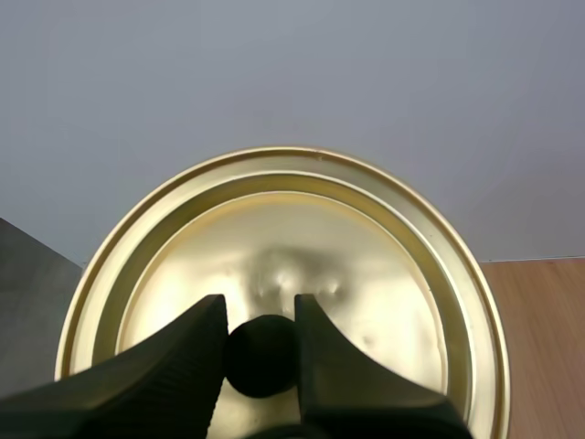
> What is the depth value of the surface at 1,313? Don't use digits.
One hundred sixty-two centimetres
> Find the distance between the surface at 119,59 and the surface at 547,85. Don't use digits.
Thirty-one centimetres
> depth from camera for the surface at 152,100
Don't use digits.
Twenty-eight centimetres
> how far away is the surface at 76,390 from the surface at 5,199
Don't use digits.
Forty-six centimetres
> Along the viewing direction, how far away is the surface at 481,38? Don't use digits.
Twenty-three centimetres
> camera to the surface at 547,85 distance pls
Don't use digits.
Twenty-six centimetres
